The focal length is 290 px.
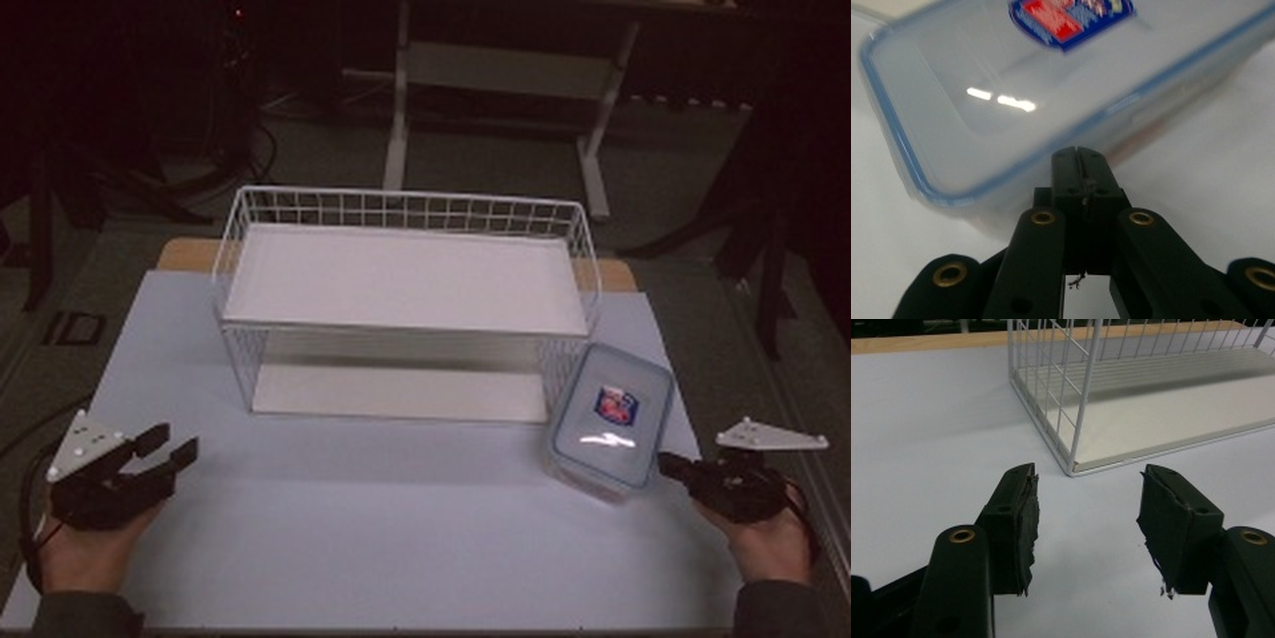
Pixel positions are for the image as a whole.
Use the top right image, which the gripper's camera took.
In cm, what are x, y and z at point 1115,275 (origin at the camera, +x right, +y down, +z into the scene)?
(1.3, 3.0, 7.5)

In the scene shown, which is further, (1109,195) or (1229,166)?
(1229,166)

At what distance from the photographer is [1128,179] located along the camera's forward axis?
176 millimetres

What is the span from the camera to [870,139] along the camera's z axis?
202 mm

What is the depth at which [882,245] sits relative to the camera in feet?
0.54

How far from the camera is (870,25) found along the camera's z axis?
0.27m

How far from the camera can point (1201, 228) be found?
160 millimetres

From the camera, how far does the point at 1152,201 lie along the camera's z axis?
0.17 m

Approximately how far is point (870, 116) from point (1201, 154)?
23.7 cm

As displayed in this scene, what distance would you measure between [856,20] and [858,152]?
163mm

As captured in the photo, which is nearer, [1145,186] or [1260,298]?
[1260,298]

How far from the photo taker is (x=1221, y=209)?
0.17m

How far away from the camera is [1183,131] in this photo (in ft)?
0.62

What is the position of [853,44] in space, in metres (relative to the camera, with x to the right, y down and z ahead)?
(-0.195, -0.107, 0.254)

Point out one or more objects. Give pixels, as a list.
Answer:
- container (1031, 107)

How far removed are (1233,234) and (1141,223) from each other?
0.12 meters

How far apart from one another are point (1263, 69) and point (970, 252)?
0.23 metres

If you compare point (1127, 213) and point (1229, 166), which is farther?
point (1229, 166)
